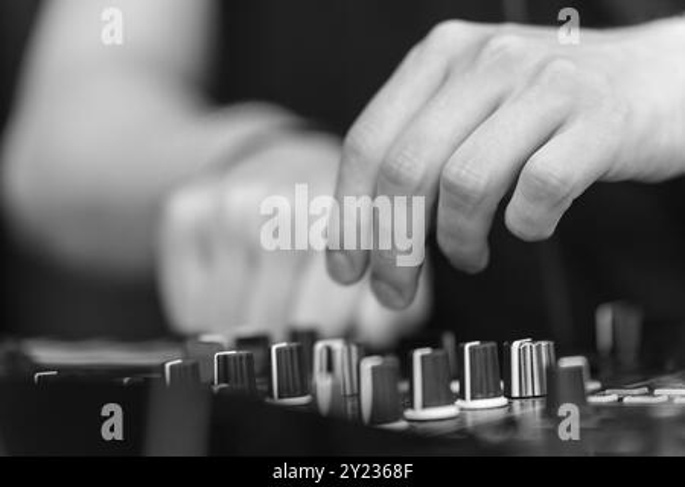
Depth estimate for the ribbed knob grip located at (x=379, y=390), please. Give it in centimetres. Approx. 38.4 cm
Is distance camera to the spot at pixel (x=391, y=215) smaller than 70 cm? Yep
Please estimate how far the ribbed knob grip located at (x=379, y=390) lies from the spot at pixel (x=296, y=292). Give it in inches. Approx. 6.8 in
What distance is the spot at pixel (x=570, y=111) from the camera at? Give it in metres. Approx. 0.411 m
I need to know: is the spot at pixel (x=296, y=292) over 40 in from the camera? Nope
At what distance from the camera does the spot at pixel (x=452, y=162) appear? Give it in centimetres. Approx. 40.8 cm
